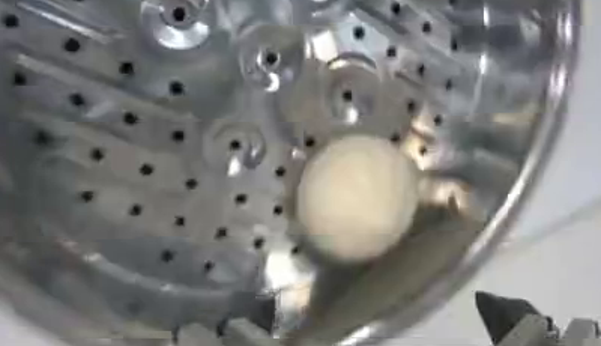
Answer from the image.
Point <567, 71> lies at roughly 25 cm from the camera.
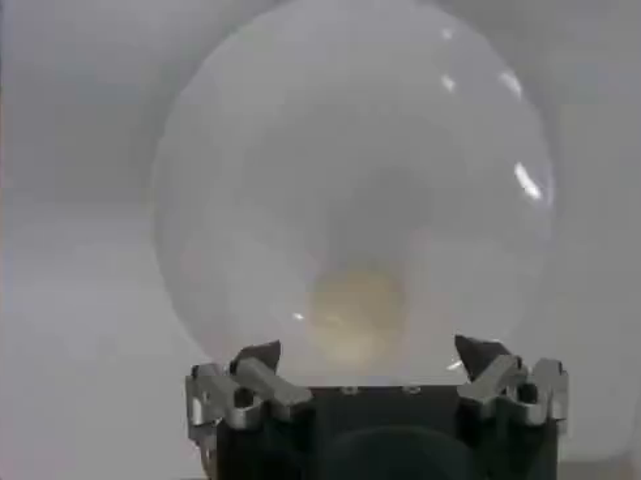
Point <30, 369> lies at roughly 31 cm from the camera.
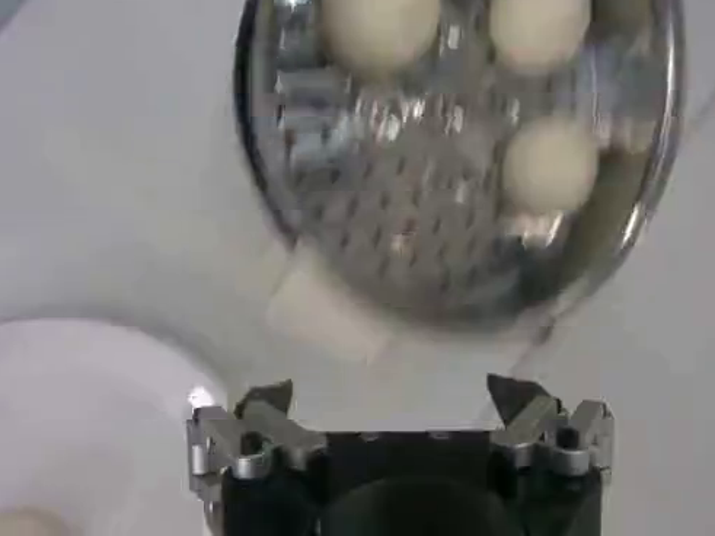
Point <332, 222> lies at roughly 33 cm from the camera.
